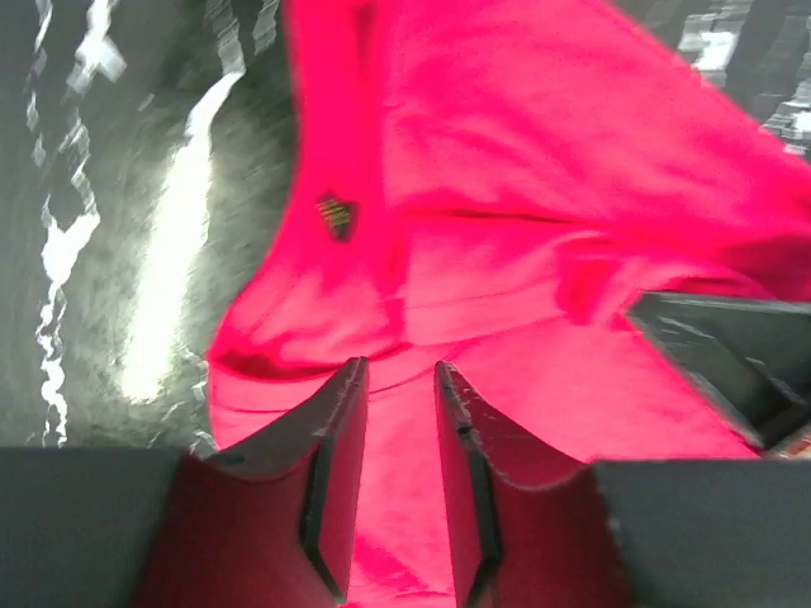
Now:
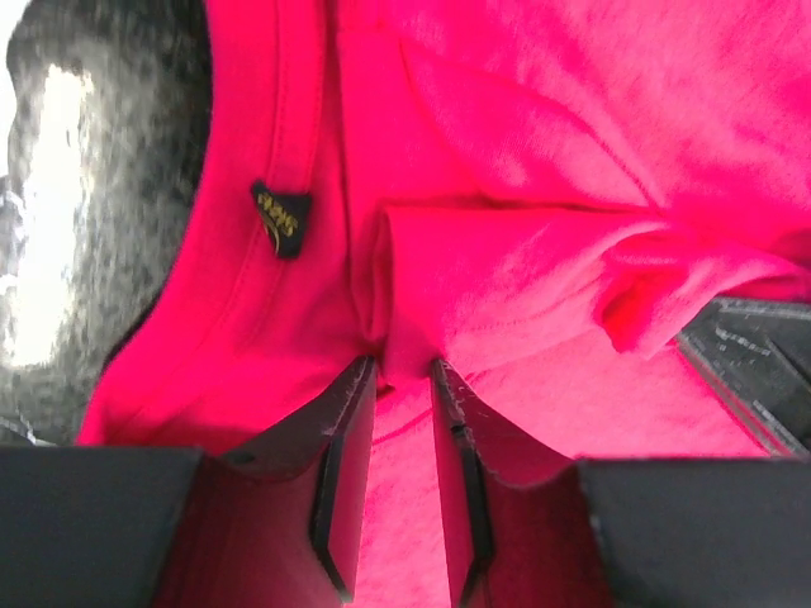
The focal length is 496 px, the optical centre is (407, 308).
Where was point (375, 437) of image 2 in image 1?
[397, 382]
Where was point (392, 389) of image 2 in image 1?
[403, 346]
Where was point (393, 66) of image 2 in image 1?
[402, 130]
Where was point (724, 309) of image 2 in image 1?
[665, 300]
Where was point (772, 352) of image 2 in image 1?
[711, 336]
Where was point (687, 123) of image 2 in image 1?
[616, 162]
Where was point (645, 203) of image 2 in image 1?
[585, 216]
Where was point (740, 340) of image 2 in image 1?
[682, 325]
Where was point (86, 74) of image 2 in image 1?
[239, 139]
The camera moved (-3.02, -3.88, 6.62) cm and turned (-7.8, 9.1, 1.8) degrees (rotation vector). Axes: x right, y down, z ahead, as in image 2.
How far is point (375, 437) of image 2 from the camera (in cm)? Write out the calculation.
In image 1: (397, 382)
Lens distortion: small
With the camera's turn undone = (397, 382) rotated by (7.8, -9.1, -1.8) degrees = (319, 316)
Disparity in y = 316 - 437 = -121 px
Pixels from centre = 316 - 308 = 8 px
Depth = (focal length * move down - pixels from centre * move ahead) / disparity = (496 * (-3.88) - 8 * 6.62) / (-121) = (-1924.48 - 52.96) / (-121) = -1977.44 / (-121) = 16.3 cm
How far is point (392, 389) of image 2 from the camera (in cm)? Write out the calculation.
In image 1: (403, 346)
Lens distortion: small
With the camera's turn undone = (403, 346) rotated by (7.8, -9.1, -1.8) degrees = (324, 280)
Disparity in y = 280 - 389 = -109 px
Pixels from centre = 280 - 308 = -28 px
Depth = (focal length * move down - pixels from centre * move ahead) / disparity = (496 * (-3.88) - (-28) * 6.62) / (-109) = (-1924.48 - (-185.36)) / (-109) = -1739.12 / (-109) = 16.0 cm
